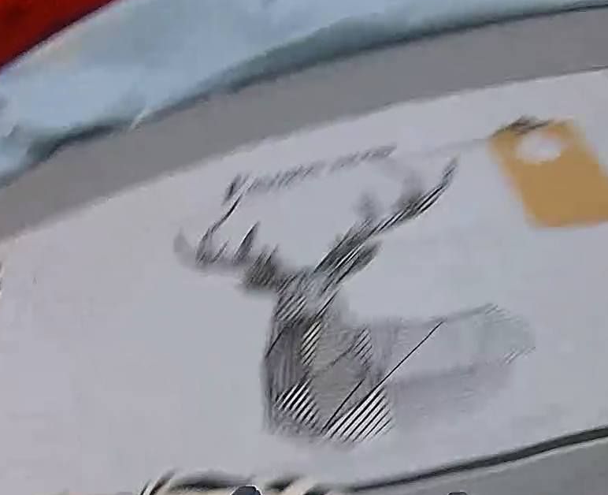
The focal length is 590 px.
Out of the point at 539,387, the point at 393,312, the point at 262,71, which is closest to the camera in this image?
the point at 539,387

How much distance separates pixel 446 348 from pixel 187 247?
0.666 ft

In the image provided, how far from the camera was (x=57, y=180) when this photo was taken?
1.944 ft

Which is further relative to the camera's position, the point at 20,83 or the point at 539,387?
the point at 20,83

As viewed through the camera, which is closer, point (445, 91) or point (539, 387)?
point (539, 387)

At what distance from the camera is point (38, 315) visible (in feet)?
1.298

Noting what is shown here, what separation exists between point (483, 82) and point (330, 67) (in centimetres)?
17.3

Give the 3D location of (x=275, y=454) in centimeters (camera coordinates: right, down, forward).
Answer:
(-1.3, 8.7, 23.8)

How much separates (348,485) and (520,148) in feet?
0.824

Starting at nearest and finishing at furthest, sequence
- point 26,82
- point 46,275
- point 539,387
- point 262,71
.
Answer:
point 539,387 < point 46,275 < point 262,71 < point 26,82

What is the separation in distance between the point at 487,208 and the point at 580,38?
0.285 m

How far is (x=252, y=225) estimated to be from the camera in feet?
1.265

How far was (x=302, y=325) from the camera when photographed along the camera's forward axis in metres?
0.295

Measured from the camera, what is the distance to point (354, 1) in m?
0.599

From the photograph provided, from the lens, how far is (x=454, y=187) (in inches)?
13.73

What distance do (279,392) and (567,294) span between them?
0.469 ft

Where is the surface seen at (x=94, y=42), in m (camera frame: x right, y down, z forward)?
(-0.253, -0.257, 0.656)

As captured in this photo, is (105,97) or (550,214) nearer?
(550,214)

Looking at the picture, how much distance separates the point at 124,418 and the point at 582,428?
8.69 inches

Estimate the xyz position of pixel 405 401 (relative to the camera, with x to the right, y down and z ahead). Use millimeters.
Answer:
(43, 64, 238)

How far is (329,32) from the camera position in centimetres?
57.9

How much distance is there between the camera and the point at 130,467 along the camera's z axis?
0.259 m

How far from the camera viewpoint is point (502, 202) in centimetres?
32.4
